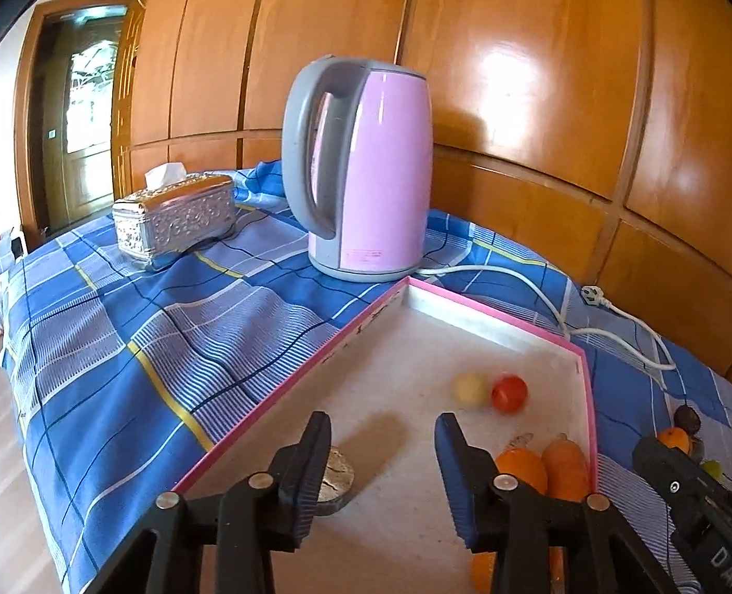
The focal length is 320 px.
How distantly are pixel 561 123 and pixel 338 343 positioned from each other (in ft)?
1.44

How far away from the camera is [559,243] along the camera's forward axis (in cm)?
42.1

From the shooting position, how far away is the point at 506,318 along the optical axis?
0.27 meters

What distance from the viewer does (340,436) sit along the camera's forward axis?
17.4 centimetres

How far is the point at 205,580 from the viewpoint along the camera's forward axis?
85 mm

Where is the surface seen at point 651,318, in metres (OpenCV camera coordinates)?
(0.464, 0.016, 0.365)

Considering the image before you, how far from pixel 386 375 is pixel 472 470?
151 mm

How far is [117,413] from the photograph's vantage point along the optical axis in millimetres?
156

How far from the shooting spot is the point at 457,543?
0.392 ft

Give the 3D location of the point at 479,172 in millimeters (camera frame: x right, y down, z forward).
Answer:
(170, -197, 445)

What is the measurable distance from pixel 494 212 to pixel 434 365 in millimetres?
321

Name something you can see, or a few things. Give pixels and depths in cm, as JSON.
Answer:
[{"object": "silver tissue box", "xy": [173, 224], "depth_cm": 35.7}, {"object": "pink-rimmed white tray", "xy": [285, 389], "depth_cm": 16.8}, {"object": "brownish-yellow fruit", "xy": [471, 390], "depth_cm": 21.1}, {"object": "pink kettle", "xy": [368, 183], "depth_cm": 30.0}, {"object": "red tomato", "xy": [510, 393], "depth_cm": 19.4}, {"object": "carrot", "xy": [565, 467], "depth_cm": 13.3}]

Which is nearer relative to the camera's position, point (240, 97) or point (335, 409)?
point (335, 409)

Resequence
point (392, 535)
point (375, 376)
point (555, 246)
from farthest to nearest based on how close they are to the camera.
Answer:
point (555, 246), point (375, 376), point (392, 535)

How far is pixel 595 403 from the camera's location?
22.1 centimetres

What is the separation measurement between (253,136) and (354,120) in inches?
18.66

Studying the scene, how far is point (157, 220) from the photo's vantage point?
333 mm

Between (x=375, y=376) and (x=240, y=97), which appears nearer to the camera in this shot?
(x=375, y=376)
